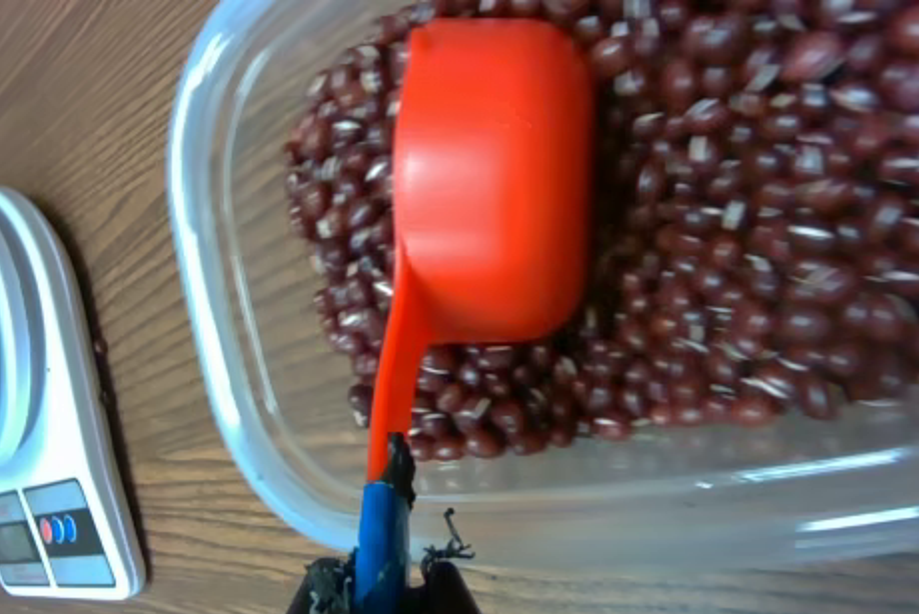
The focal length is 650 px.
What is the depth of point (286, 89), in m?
0.141
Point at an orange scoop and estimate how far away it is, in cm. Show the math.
Position in the image: (494, 137)
Edges: (396, 245), (587, 261)
Apparent size = √((587 - 396)² + (261 - 245)²) = 192 px
Physical size ≈ 3.2 cm
Distance from the camera = focal length · physical size / apparent size = 650 · 3.2 / 192 = 10.8 cm
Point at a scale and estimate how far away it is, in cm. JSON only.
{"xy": [44, 487], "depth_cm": 32.4}
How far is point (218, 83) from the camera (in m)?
0.134
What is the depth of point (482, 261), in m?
0.105
